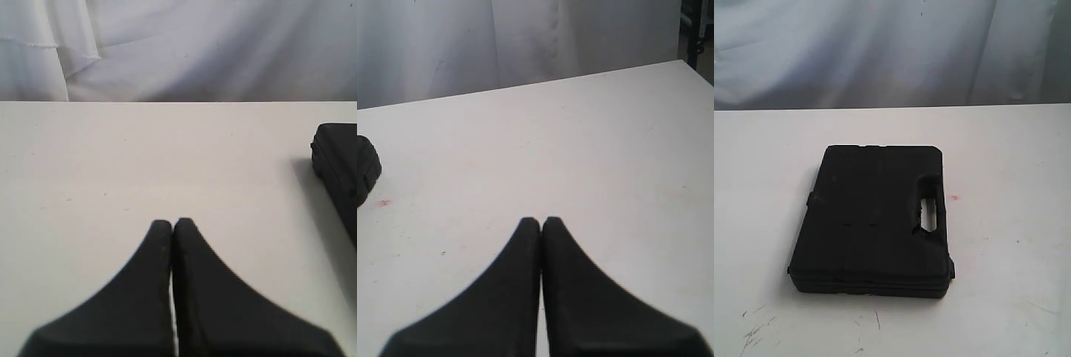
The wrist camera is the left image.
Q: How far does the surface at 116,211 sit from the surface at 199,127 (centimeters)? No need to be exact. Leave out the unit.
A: 24
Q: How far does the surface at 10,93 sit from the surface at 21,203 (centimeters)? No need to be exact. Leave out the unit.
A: 54
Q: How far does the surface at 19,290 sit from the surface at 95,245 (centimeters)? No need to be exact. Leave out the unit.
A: 8
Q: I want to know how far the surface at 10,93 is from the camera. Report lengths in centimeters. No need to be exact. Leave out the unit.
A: 87
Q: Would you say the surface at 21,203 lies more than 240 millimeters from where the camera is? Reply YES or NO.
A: YES.
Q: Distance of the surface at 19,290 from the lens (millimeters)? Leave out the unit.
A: 335
